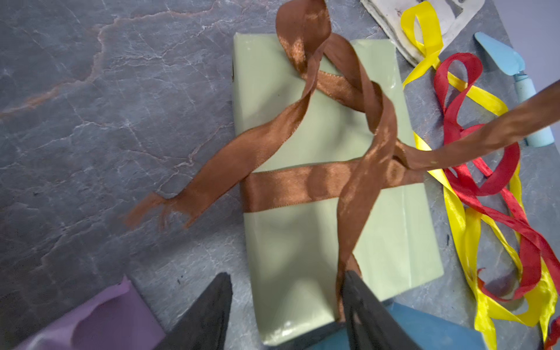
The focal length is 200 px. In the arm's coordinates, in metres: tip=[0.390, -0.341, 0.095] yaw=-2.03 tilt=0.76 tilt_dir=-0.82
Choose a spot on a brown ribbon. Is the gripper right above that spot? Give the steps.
Brown ribbon: at (308, 40)
Spot straight below the gripper: (278, 280)
Error right in the picture ~ 0.016 m
Error up in the picture ~ 0.134 m
Picture right, in the arm's axes = (cos(yaw), sin(yaw)) = (cos(-2.03), sin(-2.03)) = (-0.443, -0.896)
Picture up, in the arm's axes = (-sin(yaw), cos(yaw)) = (0.896, -0.443)
Move = error right * picture right + error up * picture up = 0.016 * (-0.443, -0.896) + 0.134 * (0.896, -0.443) = (0.113, -0.074) m
Target = tip + move = (0.390, -0.341) + (0.113, -0.074) = (0.503, -0.415) m
Length of the move = sqrt(0.113**2 + (-0.074)**2) = 0.135 m
Lined up (within 0.02 m)? 0.135 >= 0.02, so no
